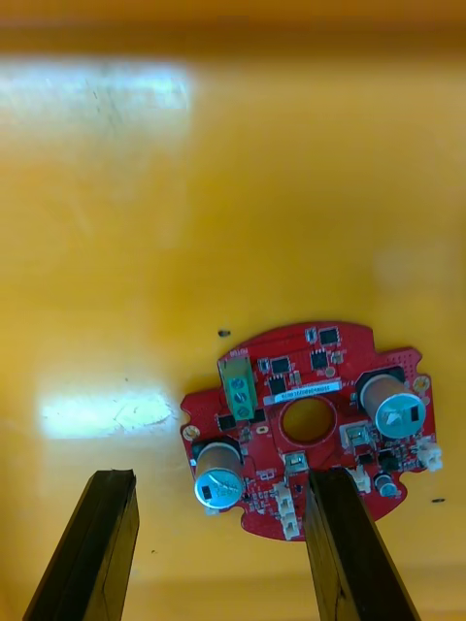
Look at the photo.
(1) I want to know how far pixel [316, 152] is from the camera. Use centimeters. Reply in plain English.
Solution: Relative to the camera, pixel [316, 152] sits at a depth of 10.9 centimeters.
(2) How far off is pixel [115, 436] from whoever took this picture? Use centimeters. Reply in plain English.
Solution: The camera sees pixel [115, 436] at a depth of 14.6 centimeters.
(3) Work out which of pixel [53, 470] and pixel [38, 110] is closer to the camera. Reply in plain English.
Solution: Between pixel [53, 470] and pixel [38, 110], the lens is nearest to pixel [38, 110].
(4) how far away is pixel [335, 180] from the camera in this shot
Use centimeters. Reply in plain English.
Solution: The z-distance from the camera to pixel [335, 180] is 11.2 centimeters.
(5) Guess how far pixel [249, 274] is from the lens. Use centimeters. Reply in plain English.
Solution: In this image, the depth of pixel [249, 274] is roughly 12.2 centimeters.
